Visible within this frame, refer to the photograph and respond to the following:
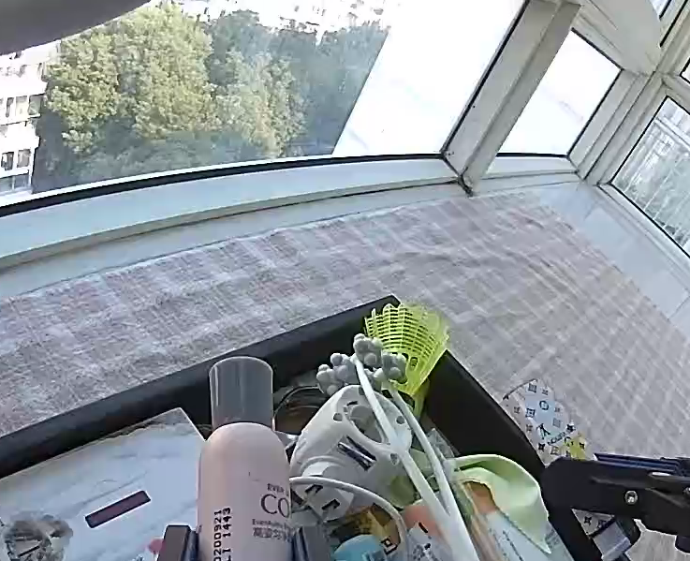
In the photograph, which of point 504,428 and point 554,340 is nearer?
point 504,428

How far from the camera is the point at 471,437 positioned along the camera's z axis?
0.402 meters

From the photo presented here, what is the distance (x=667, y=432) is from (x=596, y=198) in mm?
846

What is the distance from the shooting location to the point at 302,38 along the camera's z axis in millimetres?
500

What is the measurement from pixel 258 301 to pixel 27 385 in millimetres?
194

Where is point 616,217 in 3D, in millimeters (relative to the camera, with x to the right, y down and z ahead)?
(661, -175, 1291)

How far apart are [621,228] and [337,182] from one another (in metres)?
0.882

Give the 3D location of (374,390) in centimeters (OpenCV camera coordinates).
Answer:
(1.7, 6.1, 32.1)

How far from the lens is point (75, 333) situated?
33.9cm

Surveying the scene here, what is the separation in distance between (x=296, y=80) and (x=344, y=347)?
28.3 centimetres

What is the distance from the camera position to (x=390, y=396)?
0.347 m

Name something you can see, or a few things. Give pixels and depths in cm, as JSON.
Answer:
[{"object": "pink bottle", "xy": [247, 544], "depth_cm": 10.3}]

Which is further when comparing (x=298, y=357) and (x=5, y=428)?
(x=298, y=357)

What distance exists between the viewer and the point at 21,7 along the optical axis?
14.7 cm

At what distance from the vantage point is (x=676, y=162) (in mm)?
1297

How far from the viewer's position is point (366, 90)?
24.45 inches

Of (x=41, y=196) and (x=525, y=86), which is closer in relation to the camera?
(x=41, y=196)

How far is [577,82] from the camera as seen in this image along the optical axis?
1.097 m
